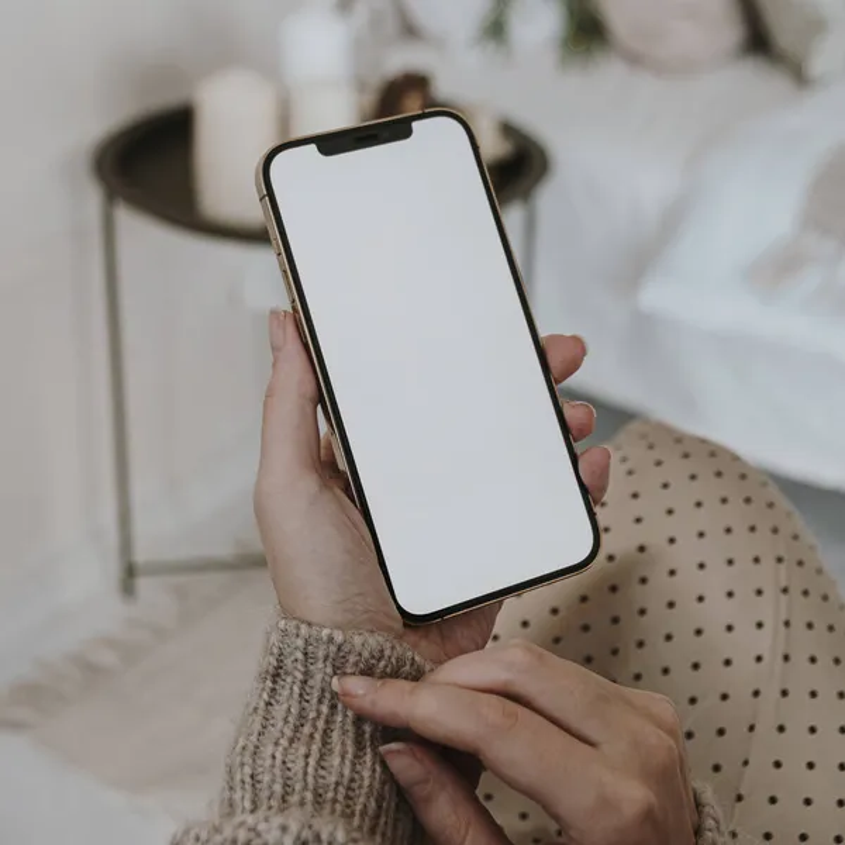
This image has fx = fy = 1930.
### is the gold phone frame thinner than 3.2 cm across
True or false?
false

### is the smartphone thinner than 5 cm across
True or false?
false

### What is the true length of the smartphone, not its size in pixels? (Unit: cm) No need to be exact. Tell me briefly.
I'd say 14 cm.

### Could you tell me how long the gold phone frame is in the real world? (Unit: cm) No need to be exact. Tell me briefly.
Roughly 14 cm.

